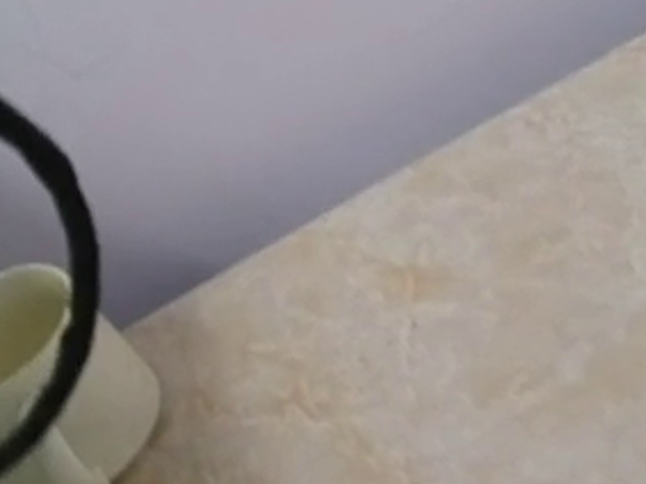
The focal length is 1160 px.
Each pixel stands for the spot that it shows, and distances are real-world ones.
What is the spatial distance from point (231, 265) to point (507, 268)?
0.214 m

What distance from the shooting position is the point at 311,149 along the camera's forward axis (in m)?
0.719

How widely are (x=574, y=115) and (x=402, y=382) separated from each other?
0.672 ft

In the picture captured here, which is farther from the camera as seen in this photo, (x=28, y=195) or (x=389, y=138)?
(x=389, y=138)

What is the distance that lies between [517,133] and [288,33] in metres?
0.144

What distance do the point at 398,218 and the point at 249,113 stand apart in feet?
0.367

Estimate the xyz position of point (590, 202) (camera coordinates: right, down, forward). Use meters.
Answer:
(0.140, -0.022, 0.603)

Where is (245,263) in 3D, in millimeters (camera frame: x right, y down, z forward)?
(-45, 13, 679)

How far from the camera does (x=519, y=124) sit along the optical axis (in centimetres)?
67.5

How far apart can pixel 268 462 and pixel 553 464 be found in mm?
143

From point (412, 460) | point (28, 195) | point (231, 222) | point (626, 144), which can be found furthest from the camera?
point (231, 222)

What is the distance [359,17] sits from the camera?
684 millimetres

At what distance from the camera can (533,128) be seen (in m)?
0.668

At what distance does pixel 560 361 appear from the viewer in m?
0.531

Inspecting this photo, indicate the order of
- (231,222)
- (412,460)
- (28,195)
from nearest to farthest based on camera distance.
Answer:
(412,460) < (28,195) < (231,222)

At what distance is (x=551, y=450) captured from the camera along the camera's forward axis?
1.625 ft

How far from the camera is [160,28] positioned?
0.646 meters

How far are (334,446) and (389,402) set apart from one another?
0.111 feet

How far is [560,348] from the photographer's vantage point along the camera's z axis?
0.536 meters

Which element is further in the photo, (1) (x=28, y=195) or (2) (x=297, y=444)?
(1) (x=28, y=195)

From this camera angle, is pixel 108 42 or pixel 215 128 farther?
pixel 215 128

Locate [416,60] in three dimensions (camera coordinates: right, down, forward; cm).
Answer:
(5.7, -11.1, 71.1)

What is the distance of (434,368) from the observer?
0.558 metres
